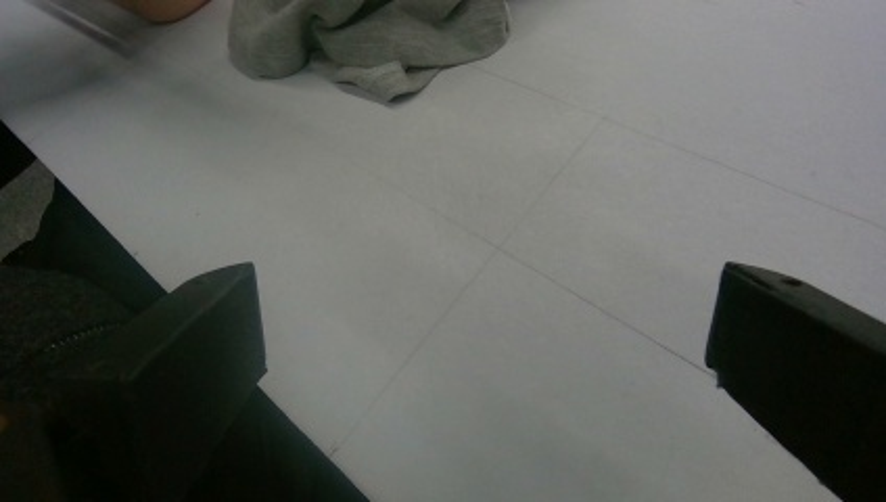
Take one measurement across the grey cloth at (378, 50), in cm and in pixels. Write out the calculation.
Real span ~ 17.2 cm
Opposite edges: (230, 50), (494, 50)
Span in the image = 494 - 230 = 264 px
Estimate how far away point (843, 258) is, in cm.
17.7
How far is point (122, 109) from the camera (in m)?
0.300
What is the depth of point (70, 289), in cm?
22.1
